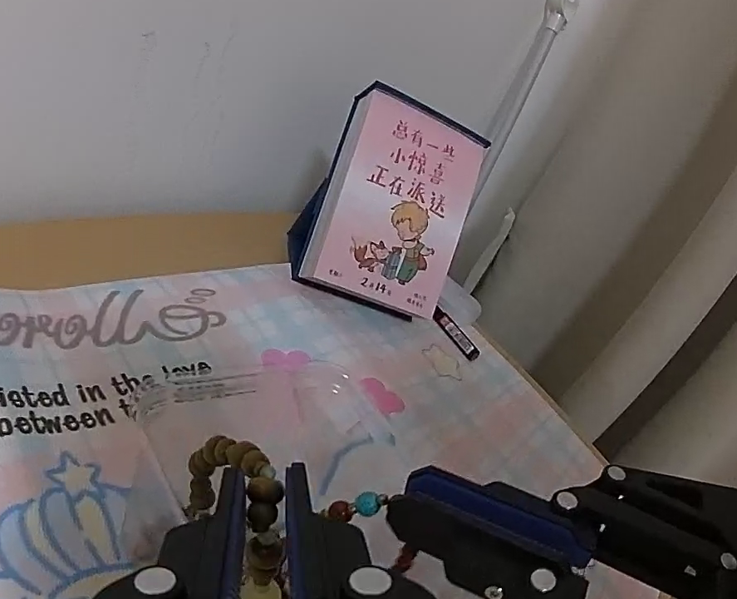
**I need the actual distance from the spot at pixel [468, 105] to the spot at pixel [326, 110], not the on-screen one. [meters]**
approx 0.237 meters

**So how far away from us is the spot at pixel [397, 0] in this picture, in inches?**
Close to 16.5 inches.

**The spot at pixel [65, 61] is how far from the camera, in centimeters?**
The spot at pixel [65, 61] sits about 25.4 centimeters away.

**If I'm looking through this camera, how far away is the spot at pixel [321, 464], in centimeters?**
Roughly 25.3 centimeters from the viewpoint.

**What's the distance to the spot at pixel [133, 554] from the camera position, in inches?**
Approximately 6.3 inches.

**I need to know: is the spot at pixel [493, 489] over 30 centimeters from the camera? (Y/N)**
N.

